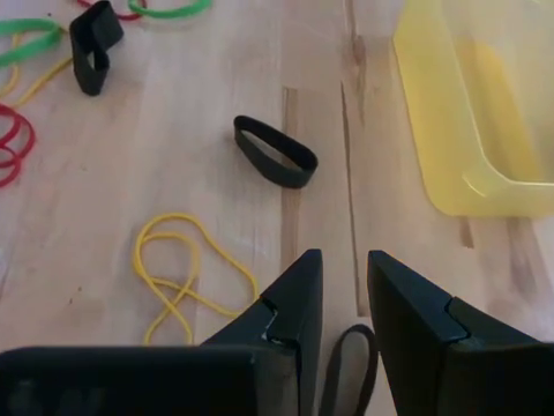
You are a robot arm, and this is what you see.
**how far in front of the tool tip is the bin at (x=528, y=104), along the approach
Roughly is fine. Write numbers in words.**
nine inches

**Does the end effector need a leftward or rightward shift to align with the bin at (x=528, y=104)?**
right

**wrist view, how much up or down to line the jaws with the bin at (x=528, y=104)? Roughly is fine. Write numbers in words.**
one inch up

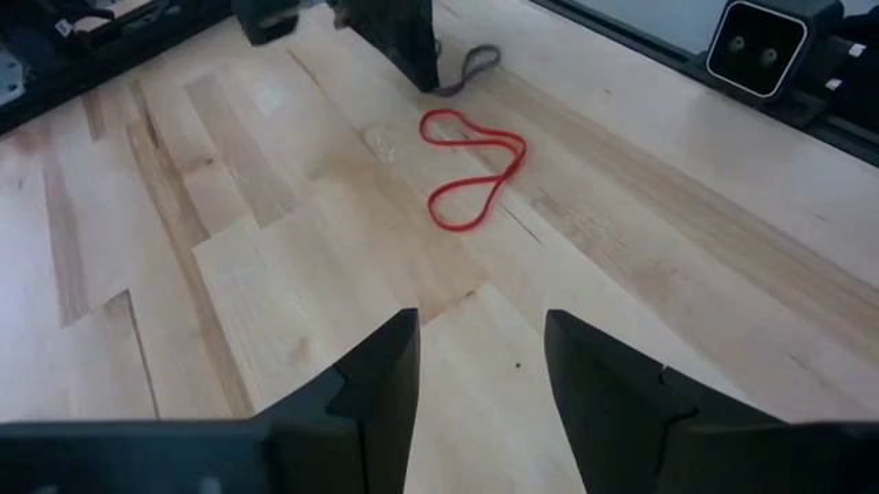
**how far in front of the tool tip is the figure eight at (x=503, y=177), along the approach
Roughly is fine. Write numbers in words.**
seven inches

**Does the end effector need a leftward or rightward shift to align with the figure eight at (x=503, y=177)?**
right

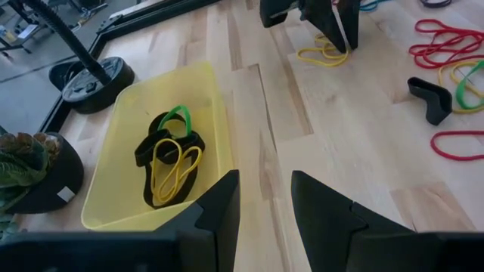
**how far in front of the tool tip is the bin at (x=113, y=181), along the approach
Roughly is fine. Write numbers in words.**
five inches

**Does the end effector need a leftward or rightward shift to align with the bin at (x=113, y=181)?**
left

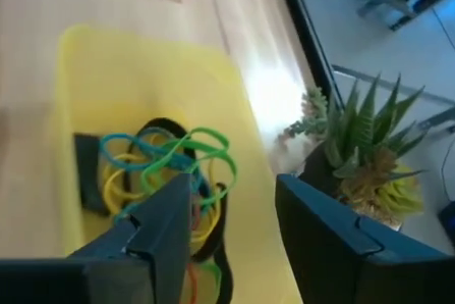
**how far in front of the tool tip is the small potted plant at (x=364, y=157), along the approach
Roughly is fine. Write numbers in words.**
five inches

**Does the end effector need a leftward or rightward shift to align with the small potted plant at (x=364, y=157)?**
right

